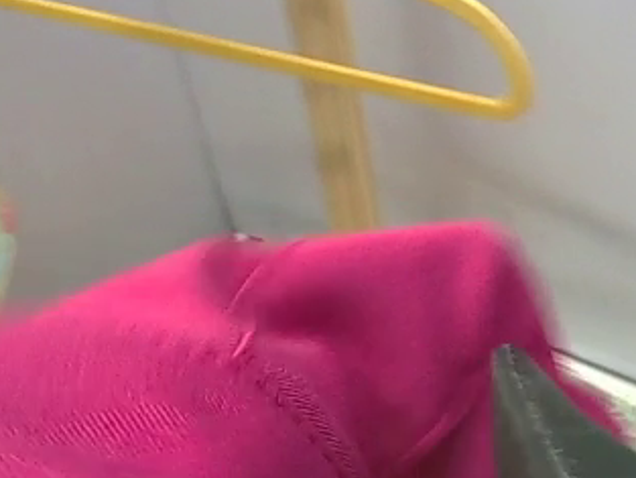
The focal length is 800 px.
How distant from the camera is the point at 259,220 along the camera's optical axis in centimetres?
87.6

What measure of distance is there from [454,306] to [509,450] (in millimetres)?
56

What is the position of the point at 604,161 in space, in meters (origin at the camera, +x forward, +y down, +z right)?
(0.561, -0.057, 0.208)

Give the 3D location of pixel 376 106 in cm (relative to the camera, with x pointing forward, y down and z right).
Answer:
(67.1, -11.0, 5.0)

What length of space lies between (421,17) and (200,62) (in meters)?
0.253

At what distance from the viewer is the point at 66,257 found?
74.3 centimetres

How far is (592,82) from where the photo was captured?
52.5cm

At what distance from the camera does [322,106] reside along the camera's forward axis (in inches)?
22.03

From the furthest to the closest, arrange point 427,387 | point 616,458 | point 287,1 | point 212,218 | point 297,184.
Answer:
point 212,218 > point 297,184 > point 287,1 > point 427,387 > point 616,458

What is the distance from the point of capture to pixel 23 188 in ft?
2.252

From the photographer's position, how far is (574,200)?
0.603m

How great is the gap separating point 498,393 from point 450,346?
3.5 cm

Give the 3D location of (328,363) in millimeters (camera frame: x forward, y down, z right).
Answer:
(141, 22, 2)

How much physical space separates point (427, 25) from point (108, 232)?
14.33 inches

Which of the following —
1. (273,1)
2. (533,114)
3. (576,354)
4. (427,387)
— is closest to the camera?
(427,387)

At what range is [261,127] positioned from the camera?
76.7 centimetres

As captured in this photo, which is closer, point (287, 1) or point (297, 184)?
point (287, 1)

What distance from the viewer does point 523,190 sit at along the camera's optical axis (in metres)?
0.631

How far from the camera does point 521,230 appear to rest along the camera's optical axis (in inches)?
25.88

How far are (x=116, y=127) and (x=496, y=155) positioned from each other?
13.37 inches

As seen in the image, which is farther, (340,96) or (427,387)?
(340,96)

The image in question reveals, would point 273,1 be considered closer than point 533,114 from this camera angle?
No

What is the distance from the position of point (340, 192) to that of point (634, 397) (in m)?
0.320
